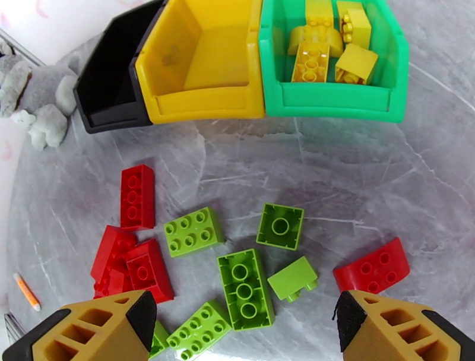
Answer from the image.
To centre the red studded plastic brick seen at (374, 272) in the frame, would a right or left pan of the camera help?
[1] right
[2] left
[1] right
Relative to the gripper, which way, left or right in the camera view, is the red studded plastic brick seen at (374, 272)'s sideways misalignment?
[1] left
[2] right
[2] right
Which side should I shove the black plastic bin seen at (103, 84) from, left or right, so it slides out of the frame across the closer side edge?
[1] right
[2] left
[1] right
